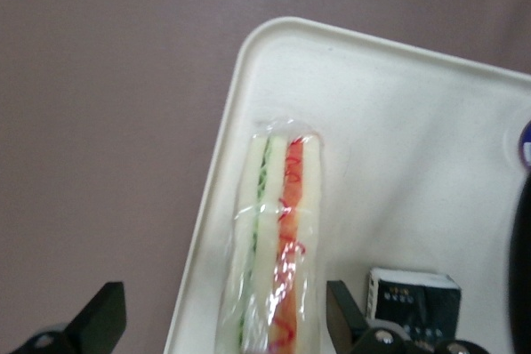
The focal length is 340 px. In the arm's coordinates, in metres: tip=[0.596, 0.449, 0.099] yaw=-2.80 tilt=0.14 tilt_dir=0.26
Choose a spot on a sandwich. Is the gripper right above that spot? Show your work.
Sandwich: pixel (277, 254)
Spot straight below the gripper: (242, 255)
Offset right in the picture ≈ 0.020 m
Offset up in the picture ≈ 0.002 m
Picture right, in the arm's axes = (cos(yaw), sin(yaw)) = (cos(-2.80), sin(-2.80)) = (-0.942, -0.335)
Picture up, in the arm's axes = (-sin(yaw), cos(yaw)) = (0.335, -0.942)
Move = offset right × picture right + offset up × picture up = 0.020 × (-0.942, -0.335) + 0.002 × (0.335, -0.942) = (-0.018, -0.009) m
Target = tip + move = (0.596, 0.449) + (-0.018, -0.009) = (0.578, 0.440) m
Distance to move = √((-0.018)² + (-0.009)²) = 0.02012 m
Lined up (within 0.02 m)? 0.02012 ≥ 0.02, so no
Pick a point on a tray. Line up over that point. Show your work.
Tray: pixel (389, 131)
Spot straight below the gripper: (242, 255)
Offset right in the picture ≈ 0.092 m
Offset up in the picture ≈ 0.066 m
Picture right, in the arm's axes = (cos(yaw), sin(yaw)) = (cos(-2.80), sin(-2.80)) = (-0.942, -0.335)
Picture up, in the arm's axes = (-sin(yaw), cos(yaw)) = (0.335, -0.942)
Move = offset right × picture right + offset up × picture up = 0.092 × (-0.942, -0.335) + 0.066 × (0.335, -0.942) = (-0.065, -0.093) m
Target = tip + move = (0.596, 0.449) + (-0.065, -0.093) = (0.531, 0.356) m
Distance to move = √((-0.065)² + (-0.093)²) = 0.113 m
Already lined up (within 0.02 m)? 0.113 ≥ 0.02, so no
